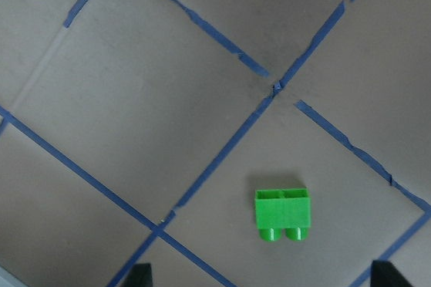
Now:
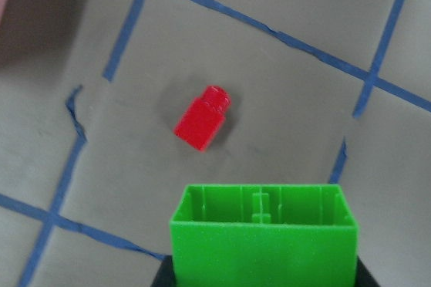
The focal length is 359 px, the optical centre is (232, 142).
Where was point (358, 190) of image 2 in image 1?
[375, 8]
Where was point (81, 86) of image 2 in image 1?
out of view
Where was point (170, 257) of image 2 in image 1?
on the gripper
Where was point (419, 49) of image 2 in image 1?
out of view
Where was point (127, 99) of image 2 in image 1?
out of view
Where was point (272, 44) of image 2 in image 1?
out of view
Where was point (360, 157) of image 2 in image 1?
out of view
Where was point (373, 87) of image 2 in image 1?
out of view
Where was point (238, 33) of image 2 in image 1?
out of view
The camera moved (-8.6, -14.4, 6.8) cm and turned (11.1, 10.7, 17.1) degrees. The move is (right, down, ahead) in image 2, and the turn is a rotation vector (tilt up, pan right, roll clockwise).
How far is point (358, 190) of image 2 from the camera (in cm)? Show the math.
Match in image 1: (375, 8)
Lens distortion: small
Without the rotation = (375, 8) rotated by (-11.1, -10.7, -17.1) degrees = (266, 63)
Shift in y = 63 - 190 = -127 px
Pixels from centre = 63 - 142 = -79 px
Depth = (focal length × move down - pixels from centre × move ahead) / shift = (359 × (-14.4) - (-79) × 6.8) / (-127) = (-5169.6 - (-537.2)) / (-127) = -4632.4 / (-127) = 36.5 cm
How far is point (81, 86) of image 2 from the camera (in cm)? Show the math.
Match in image 1: out of view, so can't triangulate
Depth by eye ≈ 32.7 cm
